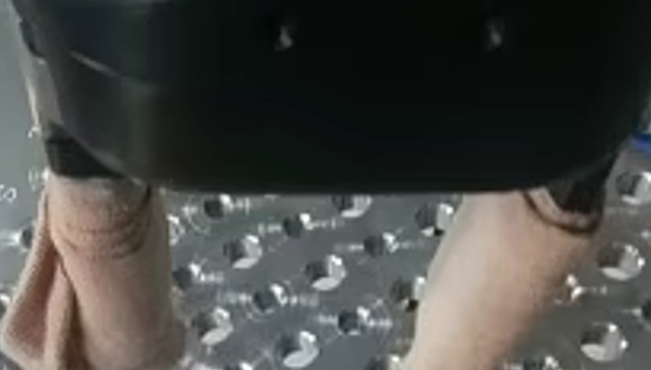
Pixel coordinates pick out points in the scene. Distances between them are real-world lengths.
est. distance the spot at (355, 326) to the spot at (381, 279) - 1.3 cm
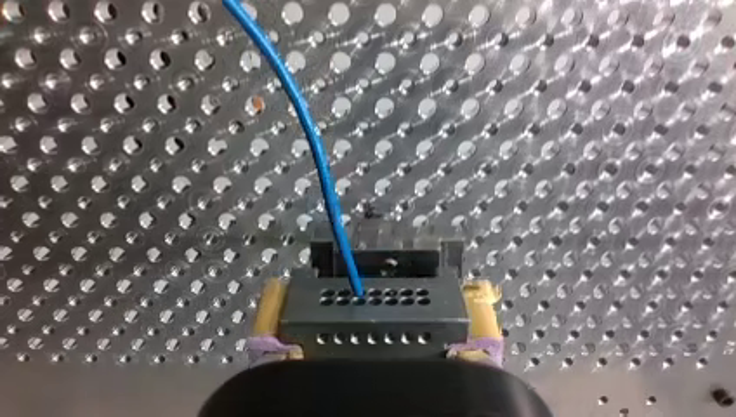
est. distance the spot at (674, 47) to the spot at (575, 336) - 16.3 cm
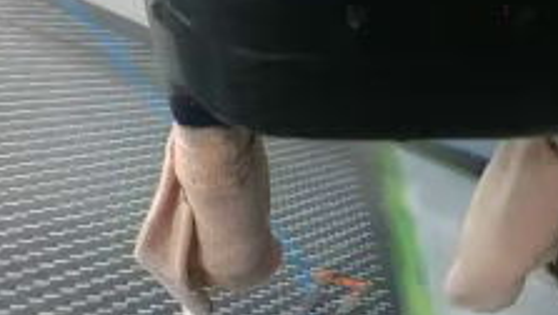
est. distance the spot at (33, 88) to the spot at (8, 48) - 7.0 cm
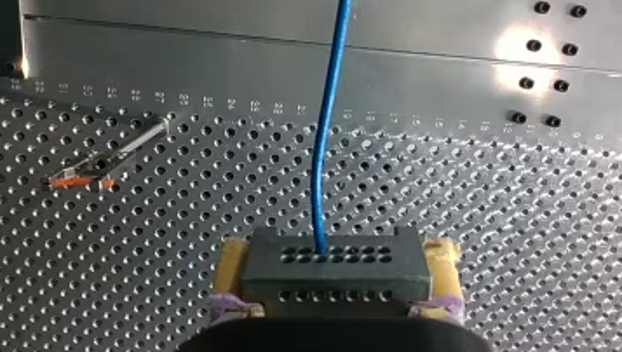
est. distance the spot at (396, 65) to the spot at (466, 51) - 5.6 cm
